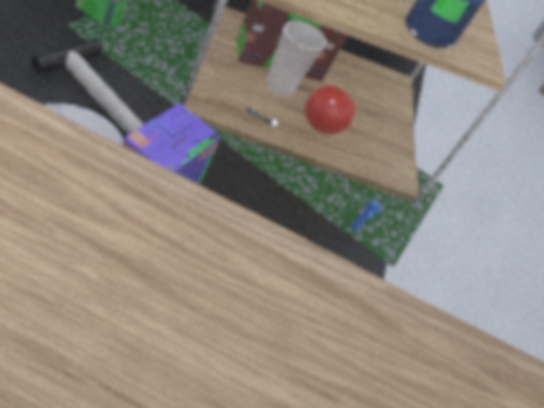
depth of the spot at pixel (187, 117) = 782 mm
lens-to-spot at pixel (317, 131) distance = 1092 mm
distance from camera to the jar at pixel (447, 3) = 872 mm
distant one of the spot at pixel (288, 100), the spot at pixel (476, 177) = the spot at pixel (476, 177)
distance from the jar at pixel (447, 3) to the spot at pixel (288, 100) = 328 mm
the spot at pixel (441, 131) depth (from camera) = 2695 mm
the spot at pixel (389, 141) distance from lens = 1154 mm
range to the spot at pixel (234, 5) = 1275 mm
